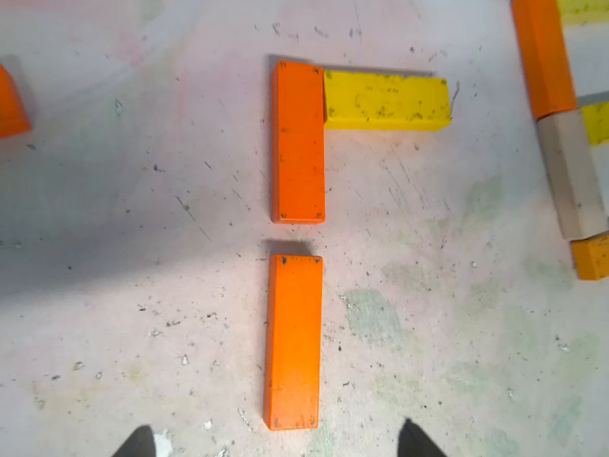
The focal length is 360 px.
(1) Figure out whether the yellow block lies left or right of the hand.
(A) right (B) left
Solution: (A)
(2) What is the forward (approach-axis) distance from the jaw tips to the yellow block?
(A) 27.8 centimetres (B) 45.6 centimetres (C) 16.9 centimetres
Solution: (C)
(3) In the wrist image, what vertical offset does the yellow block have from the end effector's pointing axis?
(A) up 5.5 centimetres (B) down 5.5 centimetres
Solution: (A)
